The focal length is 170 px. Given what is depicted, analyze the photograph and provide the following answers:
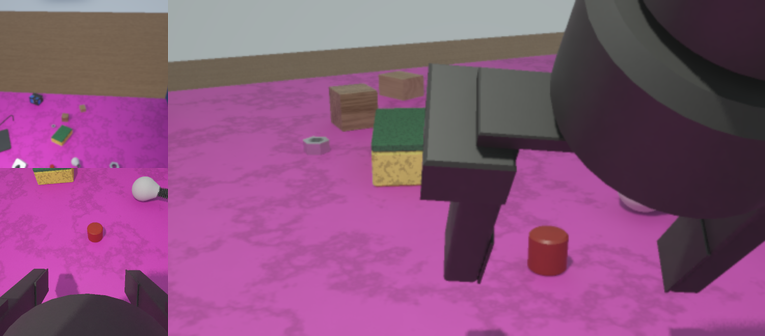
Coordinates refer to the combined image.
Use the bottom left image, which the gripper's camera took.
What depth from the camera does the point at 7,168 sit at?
0.349 meters

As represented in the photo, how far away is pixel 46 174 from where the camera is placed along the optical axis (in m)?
0.293

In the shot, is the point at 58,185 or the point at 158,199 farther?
the point at 58,185

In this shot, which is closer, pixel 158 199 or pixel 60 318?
pixel 60 318

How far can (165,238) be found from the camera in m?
0.232

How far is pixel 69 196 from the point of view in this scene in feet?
0.952

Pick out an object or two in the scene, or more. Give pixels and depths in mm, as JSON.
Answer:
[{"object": "cylinder", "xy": [95, 232], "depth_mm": 221}, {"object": "bulb", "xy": [148, 189], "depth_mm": 243}]

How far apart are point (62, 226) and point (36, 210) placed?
5.8 cm

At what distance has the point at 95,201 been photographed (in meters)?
0.279

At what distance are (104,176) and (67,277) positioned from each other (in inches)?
8.14

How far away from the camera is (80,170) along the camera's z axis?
325mm

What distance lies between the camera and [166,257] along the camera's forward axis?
21.7cm

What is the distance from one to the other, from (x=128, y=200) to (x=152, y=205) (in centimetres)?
3.9

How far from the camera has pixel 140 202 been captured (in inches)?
10.61

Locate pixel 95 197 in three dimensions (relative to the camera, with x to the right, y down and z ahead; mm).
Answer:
(20, -91, 284)

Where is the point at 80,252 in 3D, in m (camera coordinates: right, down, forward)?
(-0.004, 0.001, 0.232)

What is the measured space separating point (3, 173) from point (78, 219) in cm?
20.6

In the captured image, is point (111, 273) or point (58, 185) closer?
point (111, 273)
